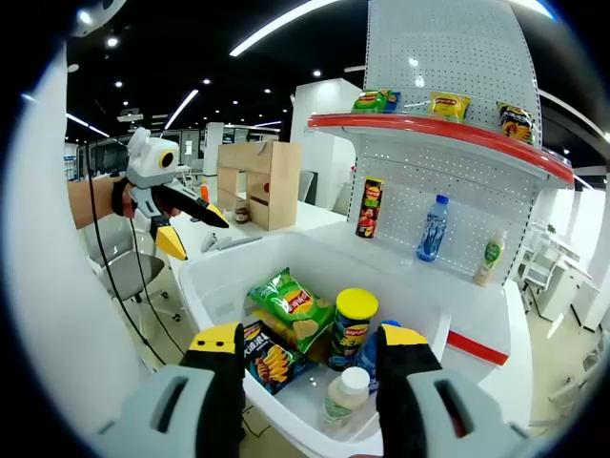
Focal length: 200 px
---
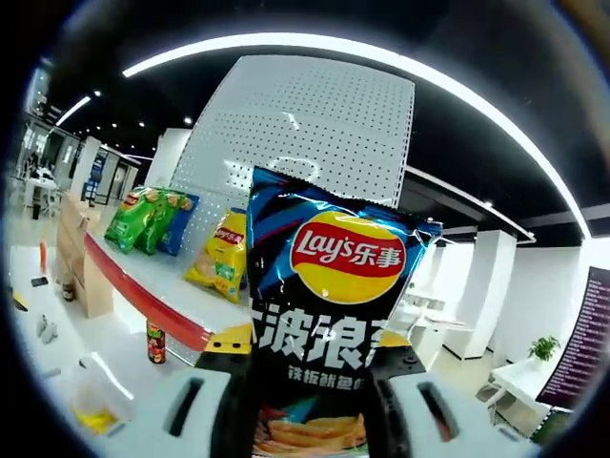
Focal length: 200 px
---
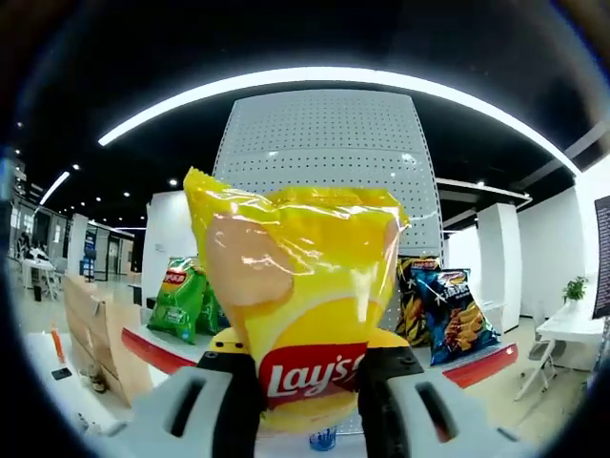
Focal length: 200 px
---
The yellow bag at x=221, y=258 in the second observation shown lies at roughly 358 millimeters from the camera.
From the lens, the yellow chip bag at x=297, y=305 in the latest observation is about 57 millimeters away.
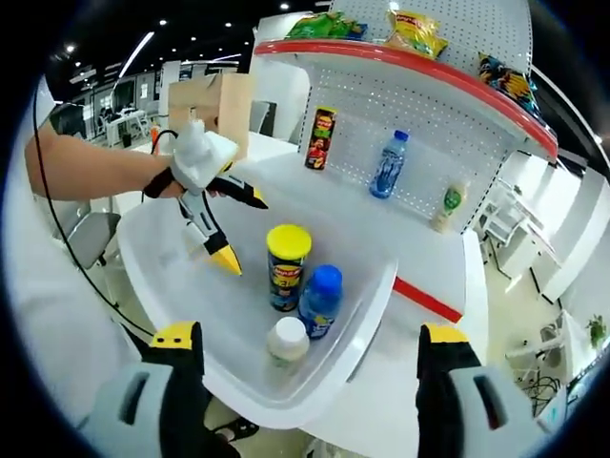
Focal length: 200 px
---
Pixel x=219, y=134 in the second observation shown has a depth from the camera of 547 millimeters.
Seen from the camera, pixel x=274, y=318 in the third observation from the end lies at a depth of 73 millimeters.
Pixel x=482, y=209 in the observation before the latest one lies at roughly 3249 millimeters from the camera.
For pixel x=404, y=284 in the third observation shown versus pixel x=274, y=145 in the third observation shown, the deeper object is pixel x=274, y=145 in the third observation shown.
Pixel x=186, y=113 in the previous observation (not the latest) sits 1559 millimeters from the camera.
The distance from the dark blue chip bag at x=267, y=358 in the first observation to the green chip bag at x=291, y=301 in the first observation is 133 millimeters.
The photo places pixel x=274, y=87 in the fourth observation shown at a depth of 2538 millimeters.
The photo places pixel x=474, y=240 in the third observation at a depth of 3444 millimeters.
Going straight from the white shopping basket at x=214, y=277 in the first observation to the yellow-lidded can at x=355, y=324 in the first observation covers 285 millimeters.
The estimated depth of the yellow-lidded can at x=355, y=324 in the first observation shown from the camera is 294 millimeters.
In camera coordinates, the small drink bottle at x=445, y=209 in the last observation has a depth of 470 millimeters.
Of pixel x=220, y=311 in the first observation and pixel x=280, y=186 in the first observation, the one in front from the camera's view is pixel x=220, y=311 in the first observation.
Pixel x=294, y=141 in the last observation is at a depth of 1906 millimeters.
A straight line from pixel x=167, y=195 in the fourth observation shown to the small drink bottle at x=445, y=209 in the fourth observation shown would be 620 millimeters long.
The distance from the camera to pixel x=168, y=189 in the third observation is 2780 millimeters.
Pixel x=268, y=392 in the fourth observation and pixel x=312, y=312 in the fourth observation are 196 millimeters apart.
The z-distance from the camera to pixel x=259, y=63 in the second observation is 572 millimeters.
